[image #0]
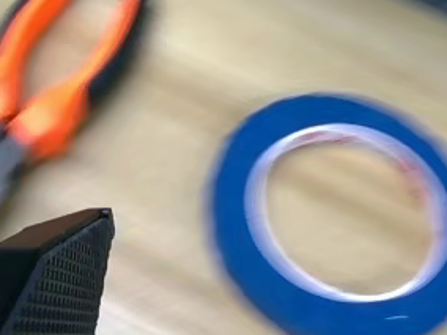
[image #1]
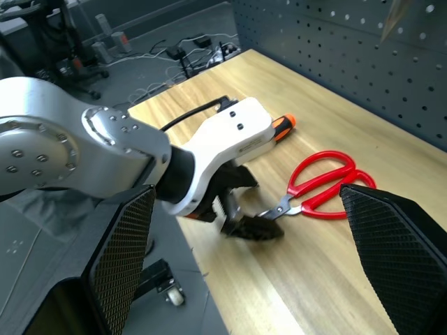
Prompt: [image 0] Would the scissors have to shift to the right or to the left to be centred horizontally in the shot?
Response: Right.

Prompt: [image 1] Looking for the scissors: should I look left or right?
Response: Right.

